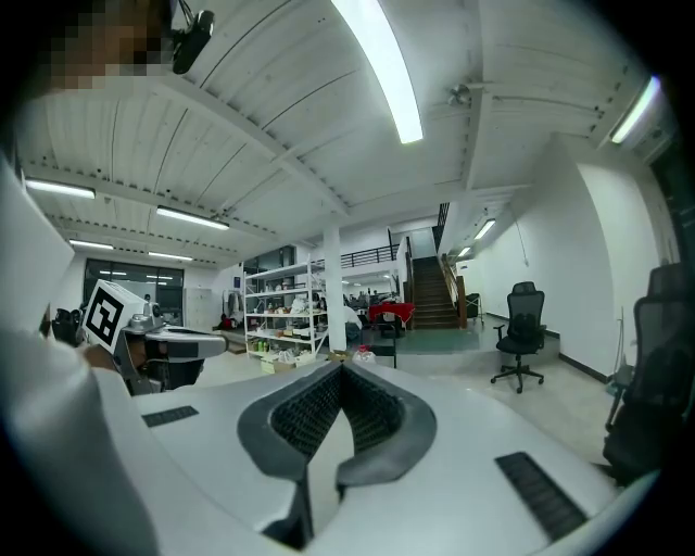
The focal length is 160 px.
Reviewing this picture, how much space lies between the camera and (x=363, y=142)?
1.491 meters

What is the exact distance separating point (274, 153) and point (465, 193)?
2628mm

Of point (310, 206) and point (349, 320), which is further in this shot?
point (349, 320)

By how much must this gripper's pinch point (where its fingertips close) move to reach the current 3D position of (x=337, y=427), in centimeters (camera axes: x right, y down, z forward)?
(-5.9, 130.7, 113.6)

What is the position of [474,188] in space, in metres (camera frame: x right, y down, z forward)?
(1.951, -1.409, 1.899)

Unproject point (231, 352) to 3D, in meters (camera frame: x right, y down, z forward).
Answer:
(-2.923, 1.834, 3.608)

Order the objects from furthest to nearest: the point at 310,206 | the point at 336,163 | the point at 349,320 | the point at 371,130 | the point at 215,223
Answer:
1. the point at 349,320
2. the point at 310,206
3. the point at 215,223
4. the point at 336,163
5. the point at 371,130

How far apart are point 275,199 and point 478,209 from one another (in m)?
3.975

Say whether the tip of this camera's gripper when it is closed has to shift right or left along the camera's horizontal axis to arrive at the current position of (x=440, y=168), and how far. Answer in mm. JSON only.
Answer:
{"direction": "right", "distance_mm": 1345}

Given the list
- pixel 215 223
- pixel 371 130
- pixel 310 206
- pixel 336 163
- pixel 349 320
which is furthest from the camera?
pixel 349 320

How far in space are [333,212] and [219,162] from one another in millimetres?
2033

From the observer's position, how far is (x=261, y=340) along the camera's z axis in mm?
3388

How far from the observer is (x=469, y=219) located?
326.0cm

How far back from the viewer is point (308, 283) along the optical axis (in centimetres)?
255.9

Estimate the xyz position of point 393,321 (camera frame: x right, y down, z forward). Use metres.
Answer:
(1.339, 1.088, 4.296)

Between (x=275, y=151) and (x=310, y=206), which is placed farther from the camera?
(x=310, y=206)

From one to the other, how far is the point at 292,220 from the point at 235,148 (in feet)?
6.282

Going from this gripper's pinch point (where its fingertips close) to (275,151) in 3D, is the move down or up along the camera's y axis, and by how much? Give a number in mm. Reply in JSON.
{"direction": "up", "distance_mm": 1405}

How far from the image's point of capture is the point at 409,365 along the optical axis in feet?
7.554

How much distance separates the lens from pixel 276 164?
4.950 feet

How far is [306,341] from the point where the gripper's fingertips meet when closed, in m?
2.616

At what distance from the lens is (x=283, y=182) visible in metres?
2.058

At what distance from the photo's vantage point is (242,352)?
11.805 ft

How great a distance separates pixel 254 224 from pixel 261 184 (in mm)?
1342

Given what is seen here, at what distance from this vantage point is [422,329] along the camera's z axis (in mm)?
3929

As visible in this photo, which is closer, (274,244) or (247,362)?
(247,362)

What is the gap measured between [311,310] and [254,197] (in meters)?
2.011
